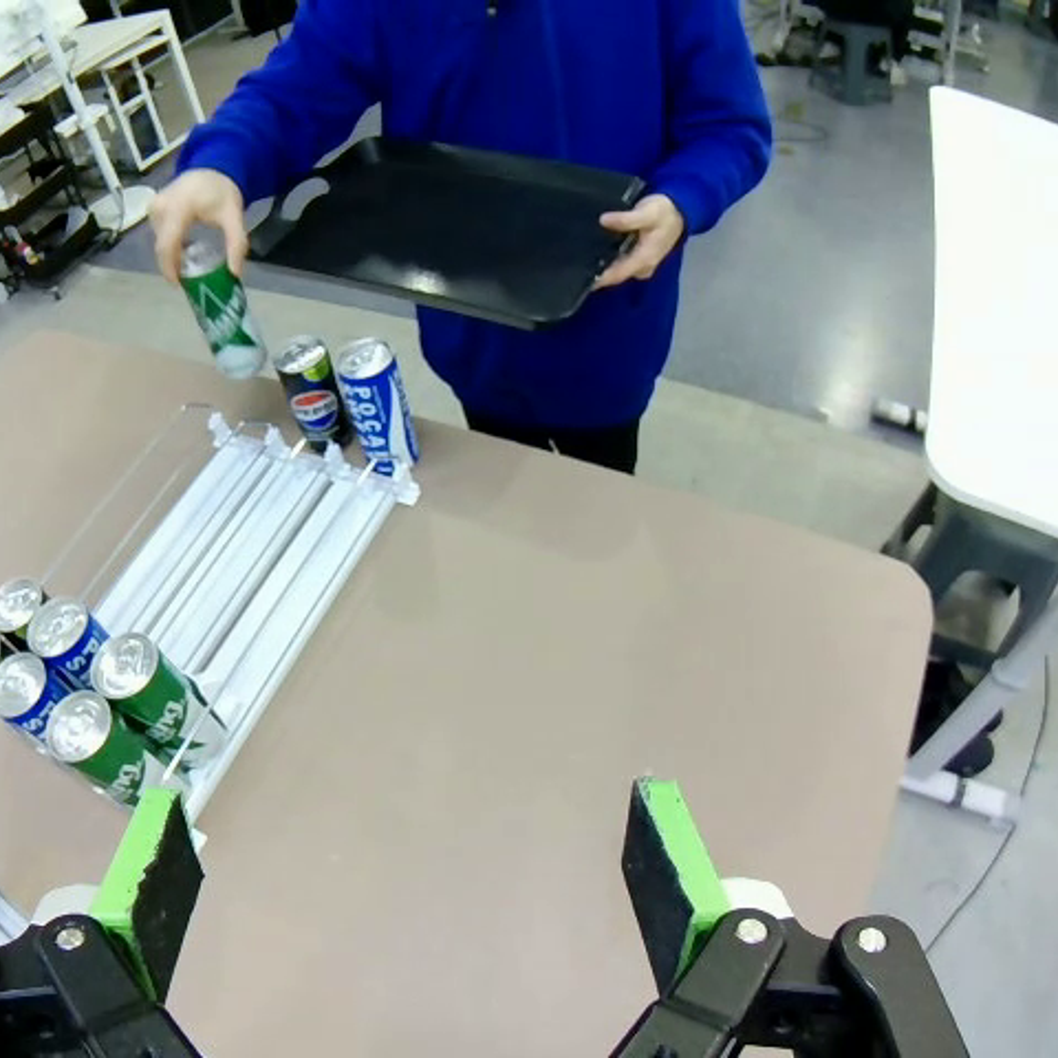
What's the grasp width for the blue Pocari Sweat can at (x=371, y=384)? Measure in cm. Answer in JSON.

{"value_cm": 5.1}

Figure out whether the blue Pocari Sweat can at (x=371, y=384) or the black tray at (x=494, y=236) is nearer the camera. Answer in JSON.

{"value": "blue Pocari Sweat can"}

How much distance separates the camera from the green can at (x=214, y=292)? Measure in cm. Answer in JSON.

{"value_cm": 68.3}

